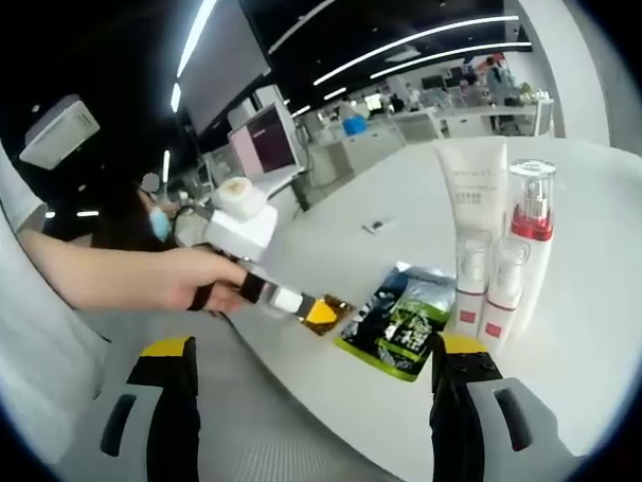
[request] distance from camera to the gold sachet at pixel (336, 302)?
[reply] 1.1 feet
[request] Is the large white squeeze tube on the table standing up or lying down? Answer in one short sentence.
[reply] The large white tube is standing upright.
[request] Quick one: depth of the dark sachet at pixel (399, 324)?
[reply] 0.8 feet
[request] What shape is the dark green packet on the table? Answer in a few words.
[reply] Flat and rectangular
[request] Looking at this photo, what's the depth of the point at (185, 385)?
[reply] 0.2 feet
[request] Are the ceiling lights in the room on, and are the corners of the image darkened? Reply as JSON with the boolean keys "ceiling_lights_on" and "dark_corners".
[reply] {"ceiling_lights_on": true, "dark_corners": true}
